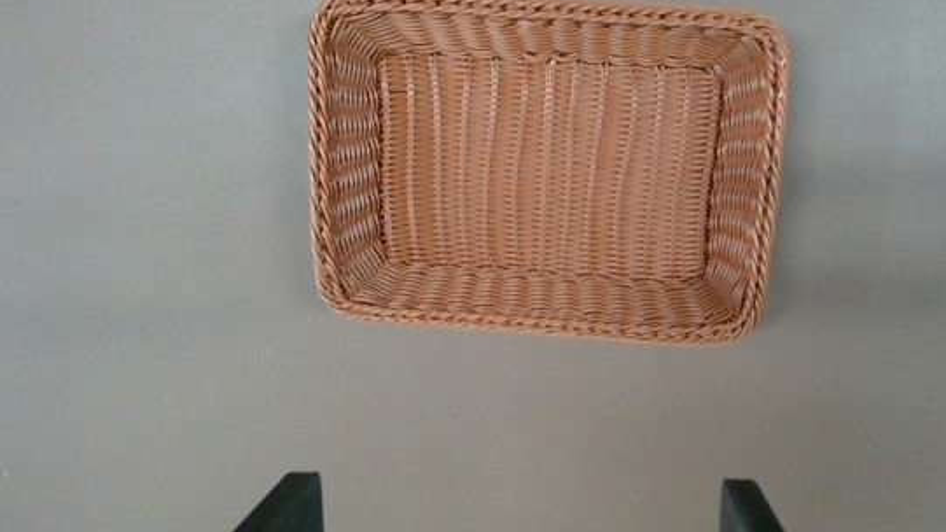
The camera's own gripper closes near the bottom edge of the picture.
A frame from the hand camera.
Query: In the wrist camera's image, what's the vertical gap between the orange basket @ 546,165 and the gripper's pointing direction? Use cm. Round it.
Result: 10 centimetres up in the wrist view.
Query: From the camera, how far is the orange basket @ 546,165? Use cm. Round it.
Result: I'd say 55 centimetres.
